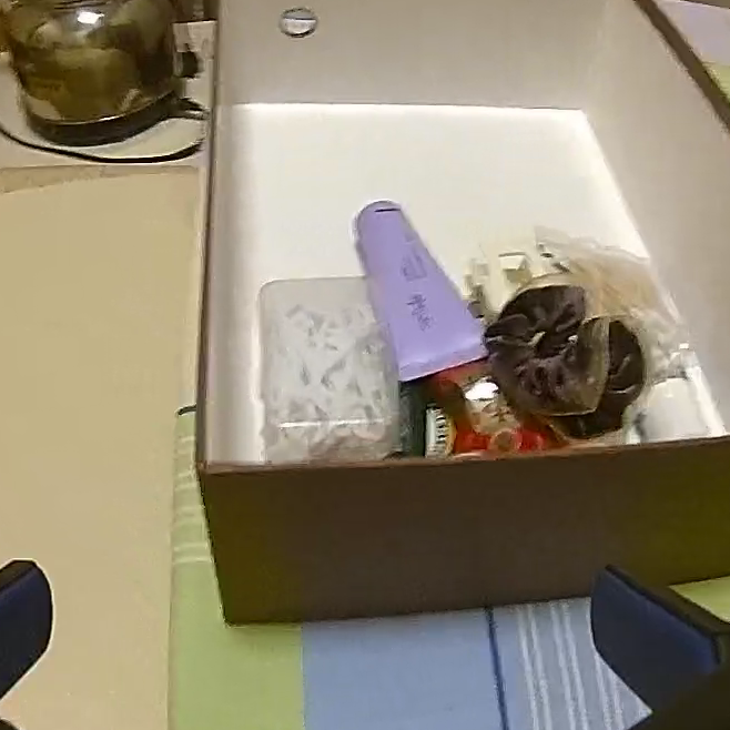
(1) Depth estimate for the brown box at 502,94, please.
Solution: The brown box at 502,94 has a depth from the camera of 51.1 cm.
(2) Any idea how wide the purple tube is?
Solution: The purple tube is roughly 3.7 cm across.
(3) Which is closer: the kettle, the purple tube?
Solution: Of the kettle and the purple tube, the one in front from the camera's view is the purple tube.
